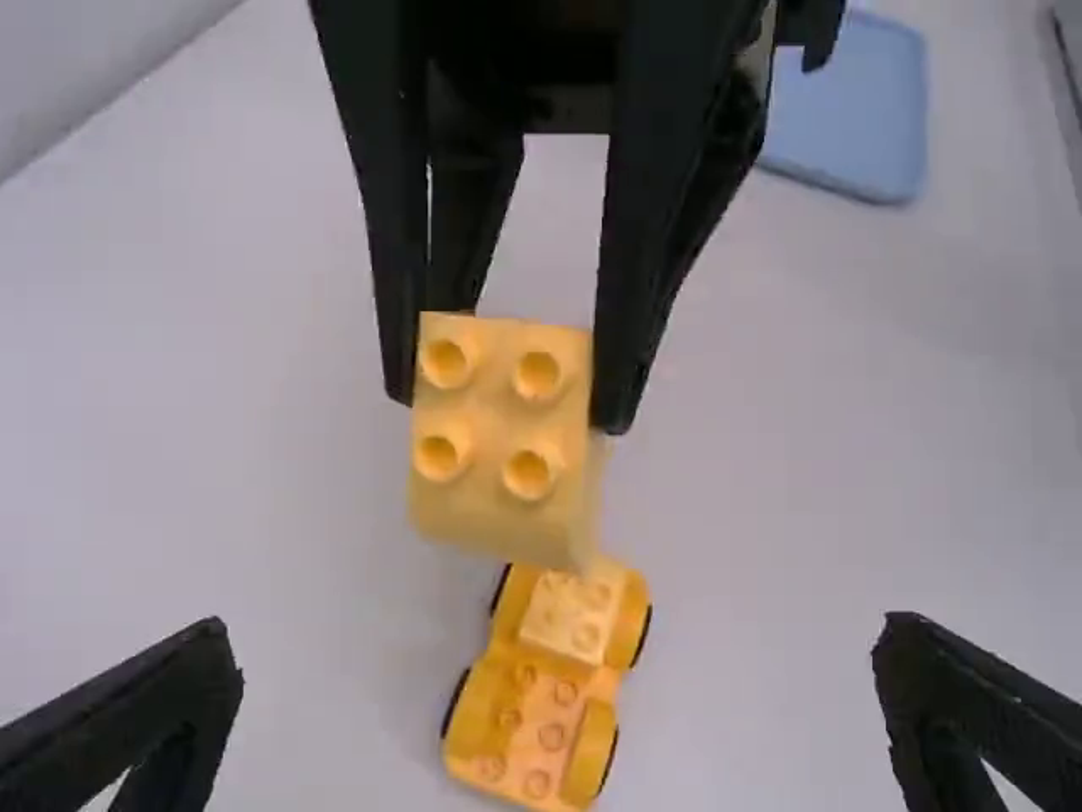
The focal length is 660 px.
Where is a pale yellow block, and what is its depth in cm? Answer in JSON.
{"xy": [504, 472], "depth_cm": 10.7}
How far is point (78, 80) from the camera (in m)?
0.432
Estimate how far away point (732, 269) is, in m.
0.413
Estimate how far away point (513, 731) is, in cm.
23.0
